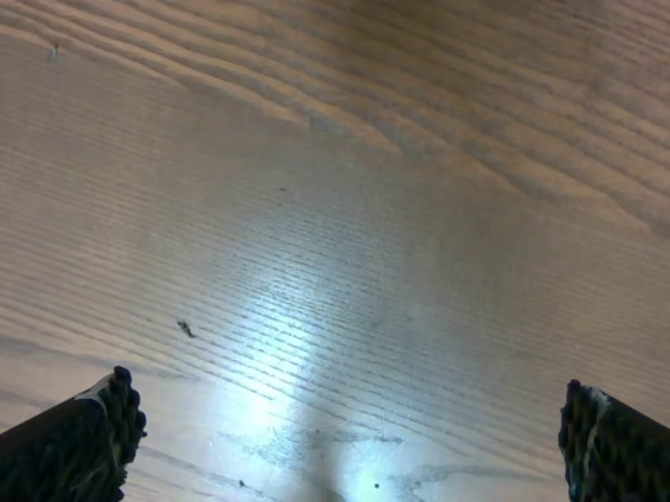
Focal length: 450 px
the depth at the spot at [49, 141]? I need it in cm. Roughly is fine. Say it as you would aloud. Twenty-nine centimetres
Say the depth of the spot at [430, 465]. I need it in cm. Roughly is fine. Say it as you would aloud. Thirty-one centimetres
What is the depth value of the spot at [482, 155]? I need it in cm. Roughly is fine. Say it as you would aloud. Twenty-seven centimetres
